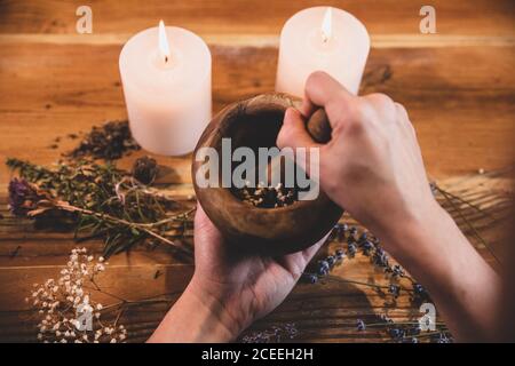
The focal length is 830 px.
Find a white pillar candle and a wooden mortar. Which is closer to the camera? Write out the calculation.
White pillar candle: at (166, 88), depth ≈ 74.8 cm
Wooden mortar: at (245, 215), depth ≈ 64.0 cm
Depths: 64.0 < 74.8
Answer: wooden mortar
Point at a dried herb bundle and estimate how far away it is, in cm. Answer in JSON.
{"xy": [98, 203], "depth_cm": 77.2}
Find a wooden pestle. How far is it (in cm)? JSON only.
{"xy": [319, 126], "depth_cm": 64.0}
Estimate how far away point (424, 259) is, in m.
0.638
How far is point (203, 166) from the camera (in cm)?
65.8
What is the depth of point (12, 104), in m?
0.828
